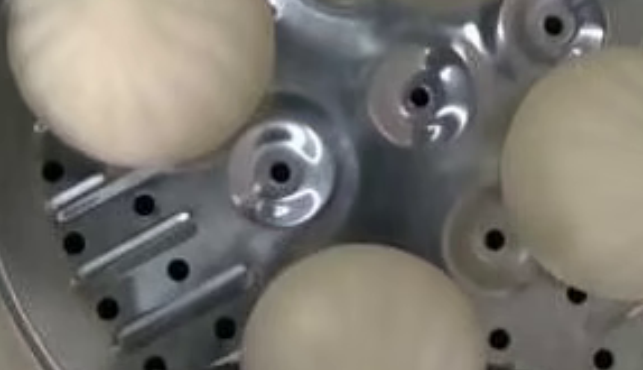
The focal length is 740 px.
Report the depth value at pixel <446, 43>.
About 24 cm
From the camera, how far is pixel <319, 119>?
About 24 cm
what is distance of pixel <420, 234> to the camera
About 24 cm
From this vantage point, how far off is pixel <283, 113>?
About 24 cm
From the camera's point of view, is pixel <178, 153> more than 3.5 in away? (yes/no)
Yes
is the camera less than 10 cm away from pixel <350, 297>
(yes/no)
No
